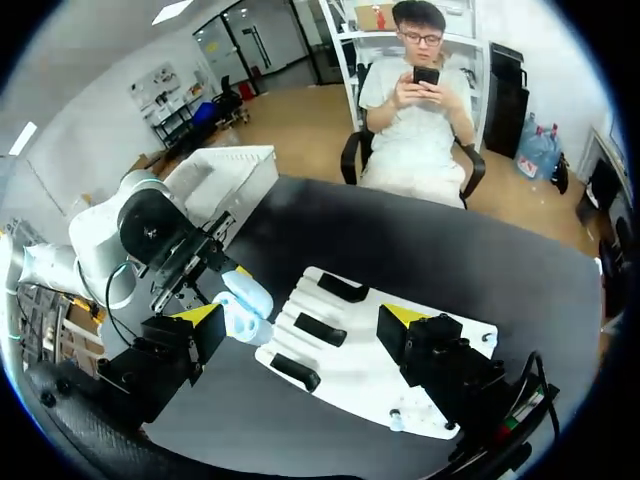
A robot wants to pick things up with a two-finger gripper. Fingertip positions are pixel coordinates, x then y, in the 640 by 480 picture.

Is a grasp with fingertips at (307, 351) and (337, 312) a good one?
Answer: Yes

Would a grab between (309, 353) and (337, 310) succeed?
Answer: Yes

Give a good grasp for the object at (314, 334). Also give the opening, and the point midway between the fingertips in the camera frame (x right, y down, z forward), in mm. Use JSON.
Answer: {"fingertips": [[315, 346], [330, 317]], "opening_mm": 42, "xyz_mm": [18, 122, 242]}

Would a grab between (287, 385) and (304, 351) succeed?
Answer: Yes

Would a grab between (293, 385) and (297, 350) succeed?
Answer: Yes

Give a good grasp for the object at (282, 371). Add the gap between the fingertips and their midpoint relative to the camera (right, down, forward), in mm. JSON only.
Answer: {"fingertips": [[291, 385], [308, 357]], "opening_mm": 43, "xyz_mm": [-10, 168, 218]}

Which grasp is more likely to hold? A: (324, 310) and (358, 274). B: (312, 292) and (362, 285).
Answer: A

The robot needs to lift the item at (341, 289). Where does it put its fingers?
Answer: [[337, 306], [350, 278]]

